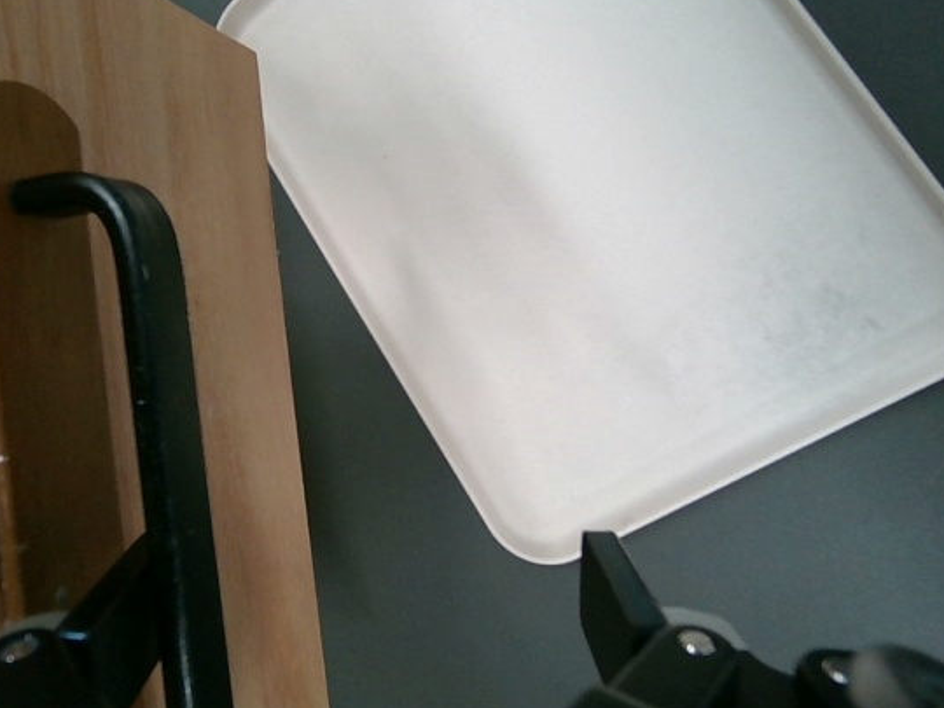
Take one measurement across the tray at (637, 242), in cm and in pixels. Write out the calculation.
Actual span ≈ 27.4 cm
Edge pixels: (358, 307), (819, 31)
Span in pixels = sqrt((819 - 358)^2 + (307 - 31)^2) = 537 px
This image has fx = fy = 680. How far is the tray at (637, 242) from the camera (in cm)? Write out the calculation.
Depth = focal length * actual span / span in pixels = 680 * 27.4 / 537 = 34.7 cm
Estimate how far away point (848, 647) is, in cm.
32.7
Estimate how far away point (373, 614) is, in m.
0.42
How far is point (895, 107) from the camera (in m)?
0.31
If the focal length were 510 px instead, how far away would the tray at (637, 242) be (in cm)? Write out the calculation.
Depth = focal length * actual span / span in pixels = 510 * 27.4 / 537 = 26.0 cm
